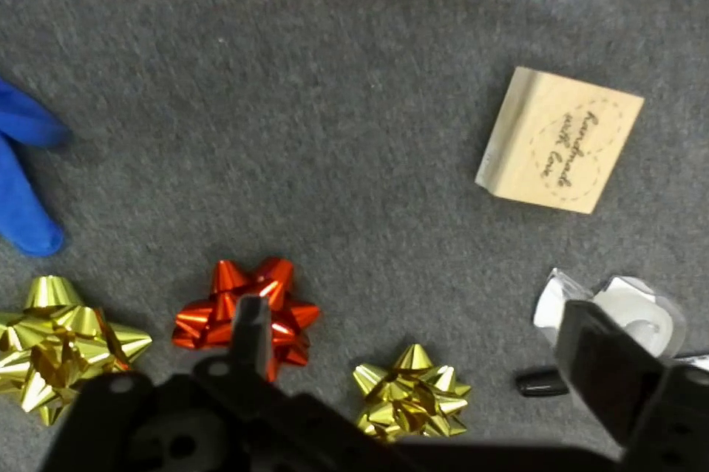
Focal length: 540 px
**Measure the width of the little block from the image. Measure in centimetres. A rough figure will do. Return JSON.**
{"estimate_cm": 5}

